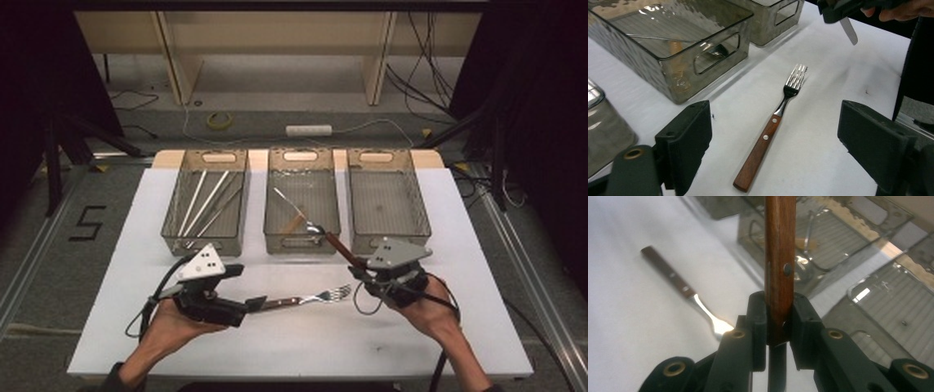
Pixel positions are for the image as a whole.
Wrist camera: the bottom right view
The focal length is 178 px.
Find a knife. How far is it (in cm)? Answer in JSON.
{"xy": [780, 269], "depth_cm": 8.1}
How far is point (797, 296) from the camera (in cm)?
9.3
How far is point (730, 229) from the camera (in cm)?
30.4
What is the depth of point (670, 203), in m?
0.308
